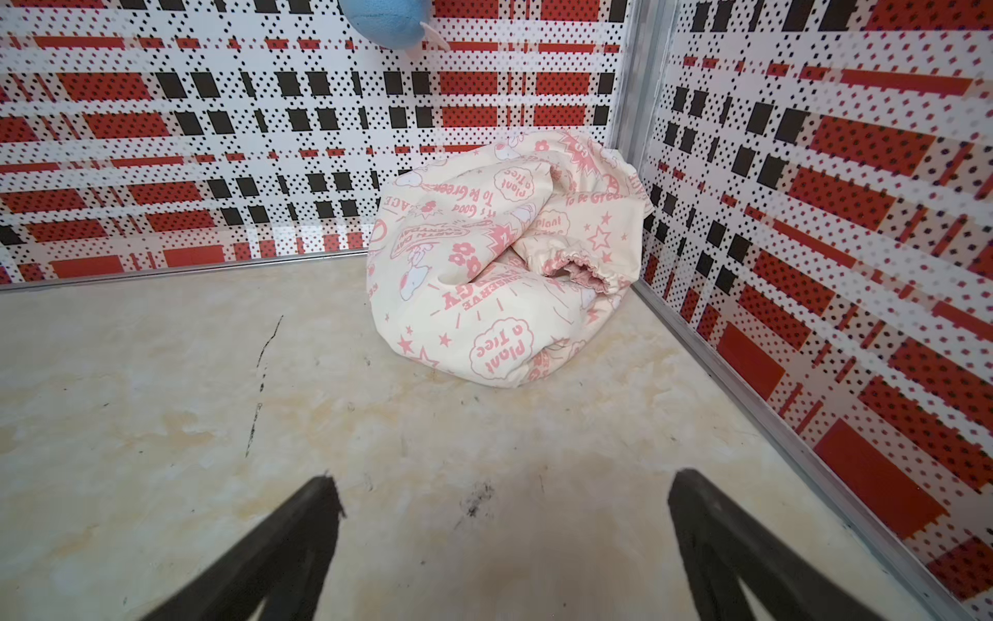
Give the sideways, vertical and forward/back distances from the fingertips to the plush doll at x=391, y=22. left by 91 mm, up by 154 mm, forward by 285 mm
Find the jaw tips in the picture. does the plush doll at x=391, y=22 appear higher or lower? higher
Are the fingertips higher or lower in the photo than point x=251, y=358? lower
